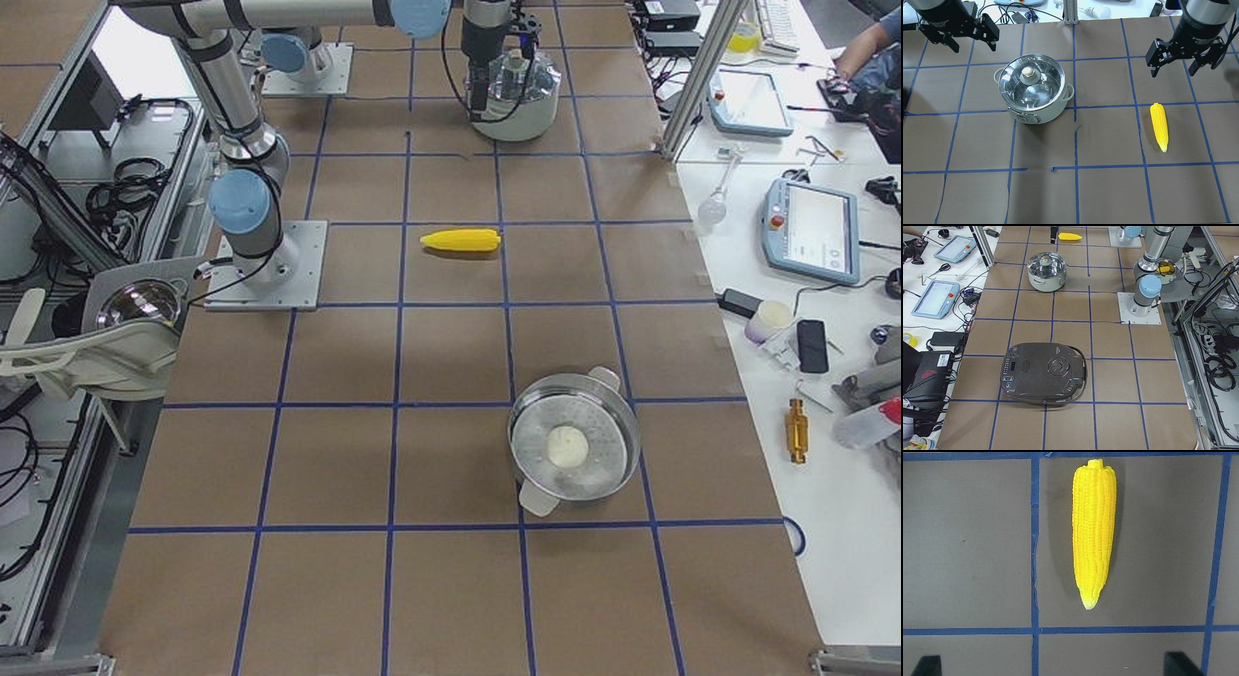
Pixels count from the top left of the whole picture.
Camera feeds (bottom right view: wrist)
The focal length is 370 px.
Is the corn at <1095, 534> small enough across to fit a 73 millimeters opening?
yes
I want to know how far the corn at <1095, 534> is from the camera.
around 423 millimeters
Let me know the length of the corn at <1095, 534>.
around 185 millimeters
